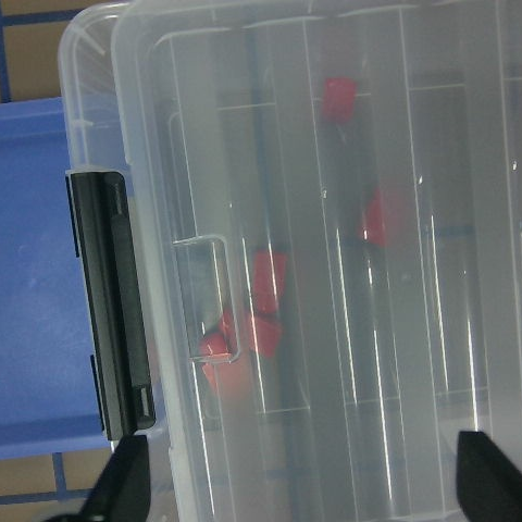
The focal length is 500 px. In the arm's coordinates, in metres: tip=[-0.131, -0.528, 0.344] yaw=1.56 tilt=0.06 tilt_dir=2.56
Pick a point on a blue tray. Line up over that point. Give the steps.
Blue tray: at (2, 388)
Where the gripper would land: (265, 298)
Error right in the picture ≈ -0.265 m
Error up in the picture ≈ -0.083 m
Picture right, in the arm's axes = (cos(yaw), sin(yaw)) = (cos(1.56), sin(1.56)) = (0.011, 1.000)
Picture up, in the arm's axes = (-sin(yaw), cos(yaw)) = (-1.000, 0.011)
Move = error right · picture right + error up · picture up = -0.265 · (0.011, 1.000) + (-0.083) · (-1.000, 0.011) = (0.080, -0.266) m
New position = tip + move = (-0.131, -0.528) + (0.080, -0.266) = (-0.051, -0.794) m
Distance to move = √(0.080² + (-0.266)²) = 0.278 m
Lined up before the move (within 0.02 m)? 0.278 ≥ 0.02, so no
